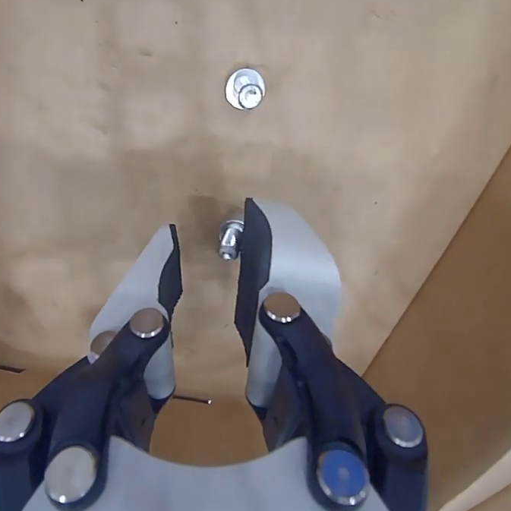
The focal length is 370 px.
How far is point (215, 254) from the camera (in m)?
0.154
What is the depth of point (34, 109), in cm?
12.4
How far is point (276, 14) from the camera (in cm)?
11.6
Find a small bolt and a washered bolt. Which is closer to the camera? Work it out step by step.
Small bolt: at (231, 238), depth ≈ 14.3 cm
Washered bolt: at (245, 87), depth ≈ 12.2 cm
Depths: 12.2 < 14.3
Closer: washered bolt
